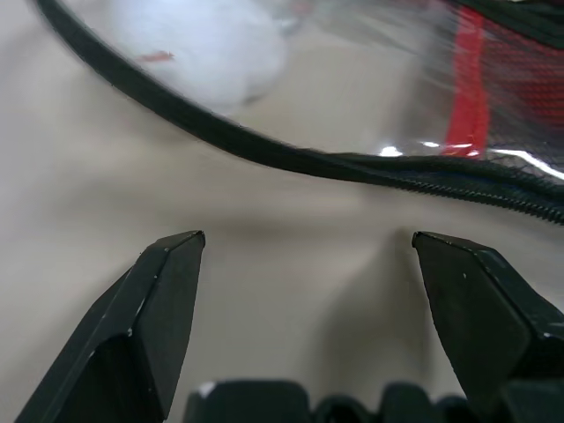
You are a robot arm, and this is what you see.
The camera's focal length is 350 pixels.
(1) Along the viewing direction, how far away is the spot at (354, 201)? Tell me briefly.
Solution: Approximately 4.2 inches.
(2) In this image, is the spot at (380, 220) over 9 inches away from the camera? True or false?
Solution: False.
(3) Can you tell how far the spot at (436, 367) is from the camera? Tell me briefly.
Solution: Roughly 3.6 inches.
